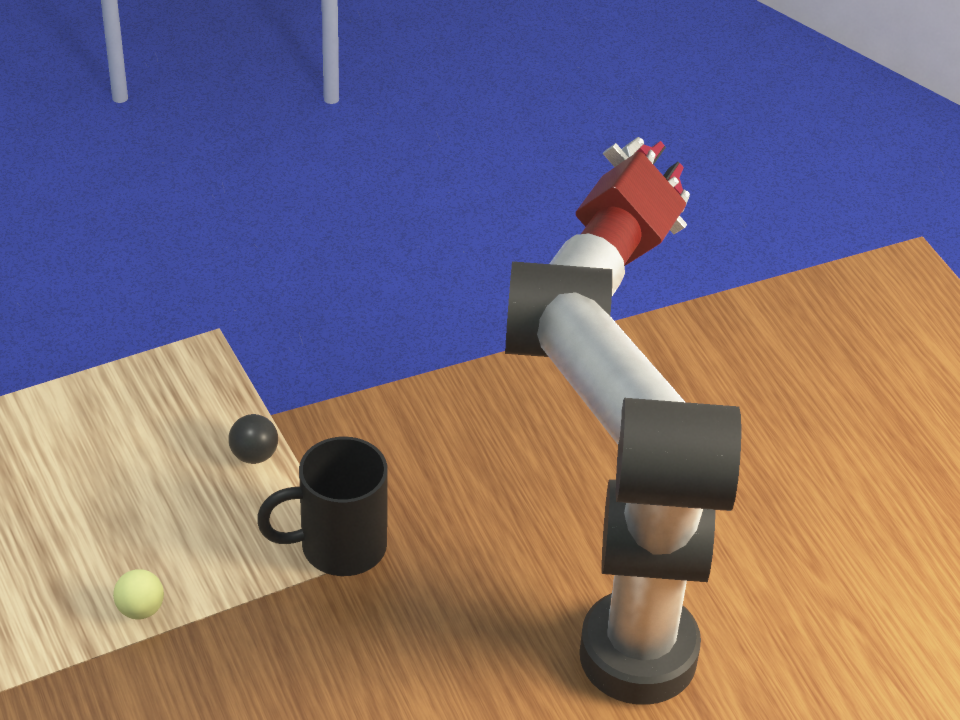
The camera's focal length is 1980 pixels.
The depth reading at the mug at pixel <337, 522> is 1.6 meters.
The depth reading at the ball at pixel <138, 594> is 1.6 meters.
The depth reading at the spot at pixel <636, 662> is 1.5 meters.
